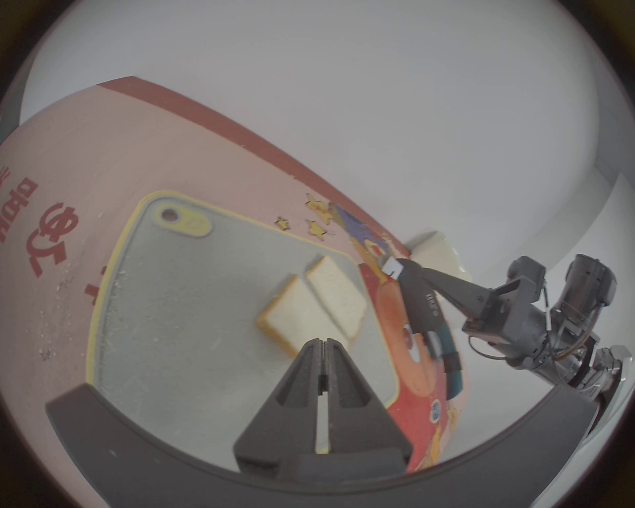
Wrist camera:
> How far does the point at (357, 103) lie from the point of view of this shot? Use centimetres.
Approx. 26.2 cm
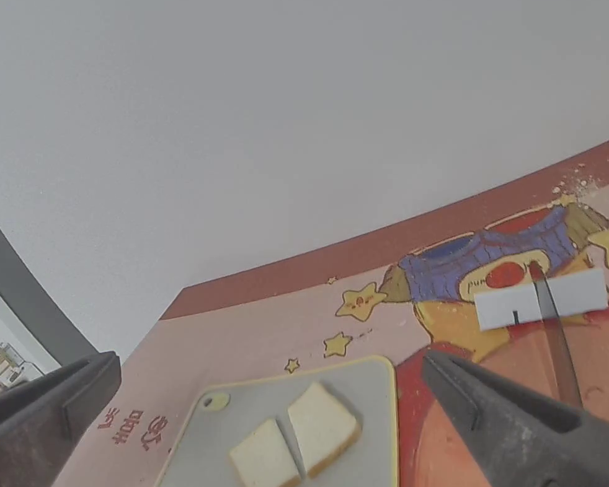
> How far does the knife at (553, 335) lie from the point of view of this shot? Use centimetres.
Approx. 16.4 cm
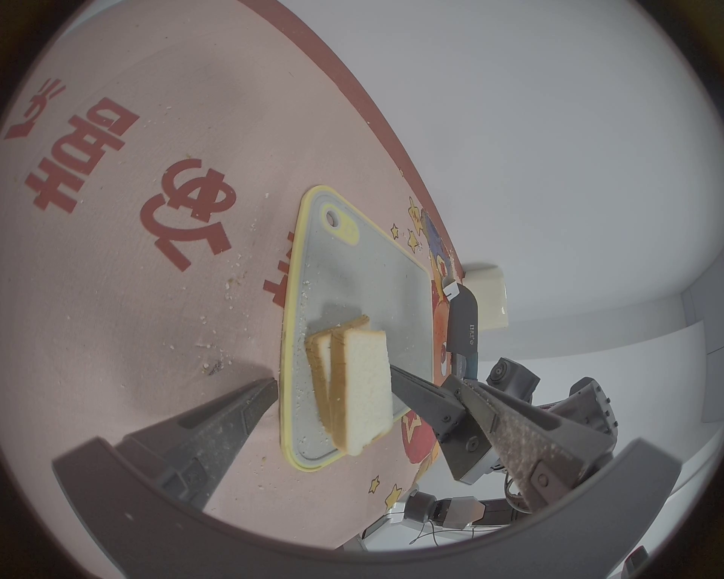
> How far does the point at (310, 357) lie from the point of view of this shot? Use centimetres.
Approx. 10.9 cm
